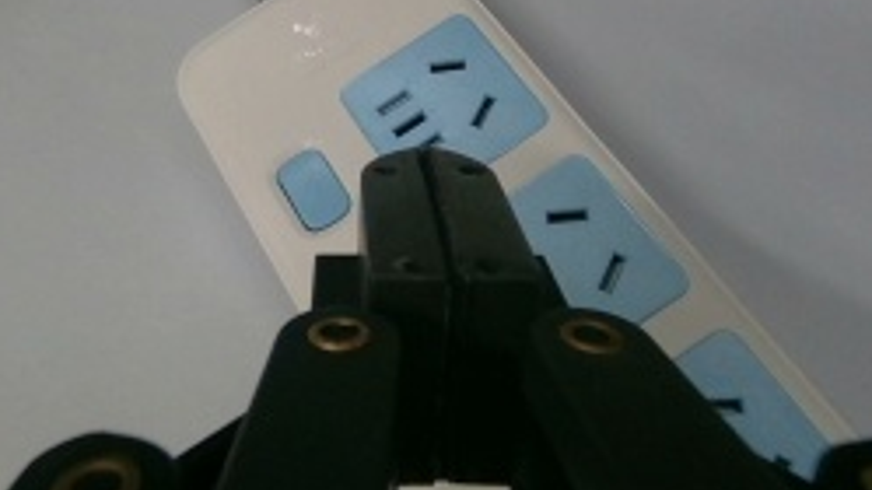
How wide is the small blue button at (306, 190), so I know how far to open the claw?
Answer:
1.2 cm.
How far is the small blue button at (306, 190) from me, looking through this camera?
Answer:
16.4 cm.
